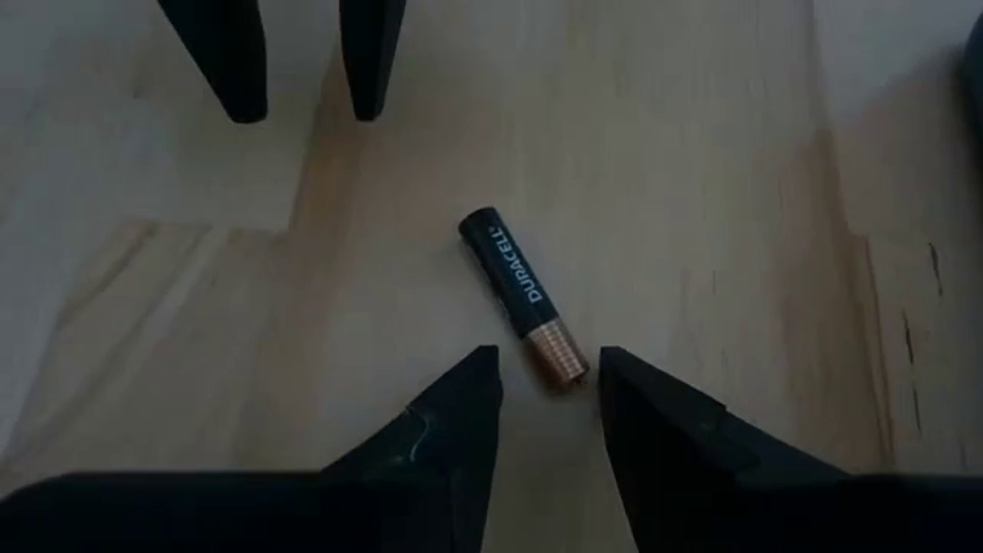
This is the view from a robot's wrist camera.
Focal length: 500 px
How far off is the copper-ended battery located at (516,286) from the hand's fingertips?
About 18 mm.

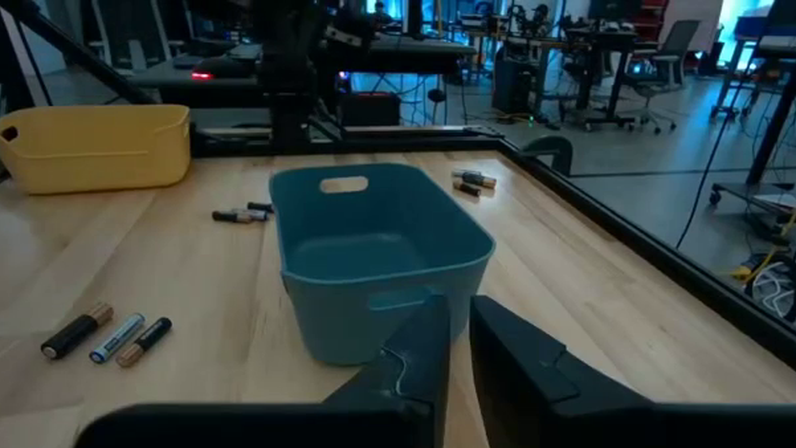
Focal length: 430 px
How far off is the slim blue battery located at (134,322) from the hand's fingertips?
About 302 mm.

